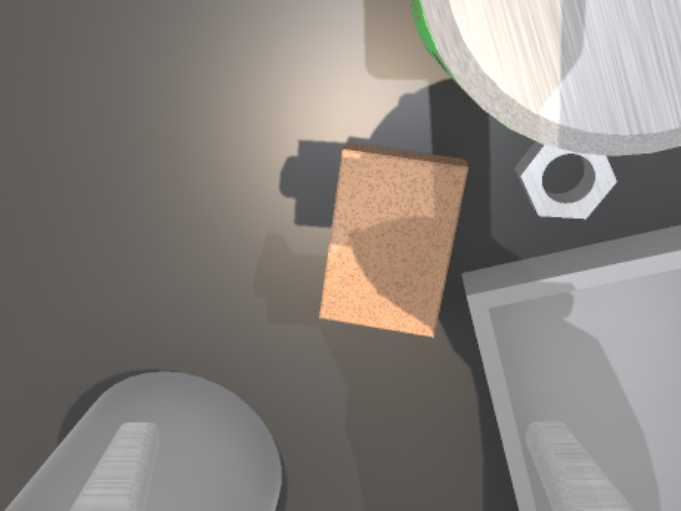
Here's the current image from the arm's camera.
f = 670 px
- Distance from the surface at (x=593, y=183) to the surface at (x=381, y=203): 0.067 meters
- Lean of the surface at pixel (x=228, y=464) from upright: 0 deg
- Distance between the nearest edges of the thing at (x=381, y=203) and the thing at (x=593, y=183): 0.017 meters
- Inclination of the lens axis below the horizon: 71 deg
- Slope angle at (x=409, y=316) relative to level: 0 deg
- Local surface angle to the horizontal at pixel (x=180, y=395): 90 deg
